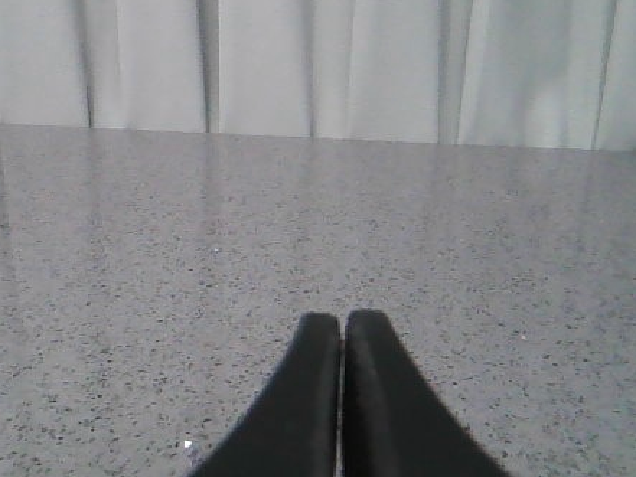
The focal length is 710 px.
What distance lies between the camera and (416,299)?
0.433m

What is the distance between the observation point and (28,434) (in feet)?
1.005

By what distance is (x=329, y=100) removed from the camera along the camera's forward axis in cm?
76.6

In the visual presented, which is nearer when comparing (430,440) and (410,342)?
(430,440)

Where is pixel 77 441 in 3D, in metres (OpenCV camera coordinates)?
(-0.100, 0.083, 0.304)

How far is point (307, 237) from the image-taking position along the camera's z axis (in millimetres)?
515

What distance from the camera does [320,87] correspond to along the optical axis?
2.506ft

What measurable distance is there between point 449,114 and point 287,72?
0.592ft

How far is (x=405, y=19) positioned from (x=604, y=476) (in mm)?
530

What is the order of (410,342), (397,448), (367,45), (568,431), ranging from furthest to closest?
(367,45) > (410,342) > (568,431) > (397,448)

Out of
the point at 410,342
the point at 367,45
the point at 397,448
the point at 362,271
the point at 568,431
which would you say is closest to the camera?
the point at 397,448

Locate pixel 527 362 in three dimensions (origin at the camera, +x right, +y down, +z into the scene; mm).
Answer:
(106, 62, 373)

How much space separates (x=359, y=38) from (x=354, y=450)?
67.1 cm

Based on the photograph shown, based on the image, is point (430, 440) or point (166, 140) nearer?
point (430, 440)

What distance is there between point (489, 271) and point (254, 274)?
153mm

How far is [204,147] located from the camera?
0.718 m

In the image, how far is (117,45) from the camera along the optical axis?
75.7 cm

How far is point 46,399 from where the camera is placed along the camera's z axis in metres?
0.328

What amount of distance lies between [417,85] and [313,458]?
704 millimetres

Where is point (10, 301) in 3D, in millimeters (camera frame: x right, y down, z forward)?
(-176, 36, 413)

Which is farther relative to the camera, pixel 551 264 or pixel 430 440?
pixel 551 264

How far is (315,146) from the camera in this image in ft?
2.414
